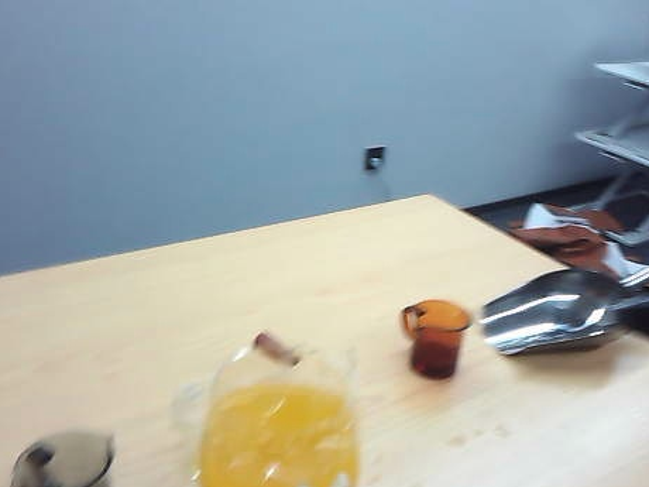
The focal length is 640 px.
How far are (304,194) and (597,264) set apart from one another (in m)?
1.33

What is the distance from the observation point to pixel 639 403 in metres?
0.61

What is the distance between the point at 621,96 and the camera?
308.8 cm

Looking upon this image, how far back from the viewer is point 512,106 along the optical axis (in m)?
2.75

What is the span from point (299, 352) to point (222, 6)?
1.48 metres

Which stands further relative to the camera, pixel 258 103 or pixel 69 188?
pixel 258 103

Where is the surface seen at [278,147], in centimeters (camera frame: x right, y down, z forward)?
(-15.2, -32.0, 217.6)

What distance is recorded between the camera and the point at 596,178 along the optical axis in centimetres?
334.2

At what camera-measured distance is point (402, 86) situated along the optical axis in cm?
237.7

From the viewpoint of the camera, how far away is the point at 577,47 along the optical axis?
2.79 metres

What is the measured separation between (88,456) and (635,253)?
2.86m

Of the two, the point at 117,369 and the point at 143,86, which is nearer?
the point at 117,369

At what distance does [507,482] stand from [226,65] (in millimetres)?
1681

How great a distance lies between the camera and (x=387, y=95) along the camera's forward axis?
7.725 feet

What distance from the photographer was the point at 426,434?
0.55 m

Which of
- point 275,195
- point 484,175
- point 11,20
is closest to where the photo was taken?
point 11,20

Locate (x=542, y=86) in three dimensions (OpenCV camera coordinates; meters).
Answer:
(0.955, -0.687, 2.786)

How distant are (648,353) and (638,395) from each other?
0.09 m

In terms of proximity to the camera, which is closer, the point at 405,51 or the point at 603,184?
the point at 405,51

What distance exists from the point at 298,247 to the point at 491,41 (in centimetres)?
196.2

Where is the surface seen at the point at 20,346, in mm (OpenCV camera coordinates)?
(-288, 99, 633)

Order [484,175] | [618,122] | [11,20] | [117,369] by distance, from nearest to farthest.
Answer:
[117,369]
[11,20]
[484,175]
[618,122]

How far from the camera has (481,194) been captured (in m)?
2.93
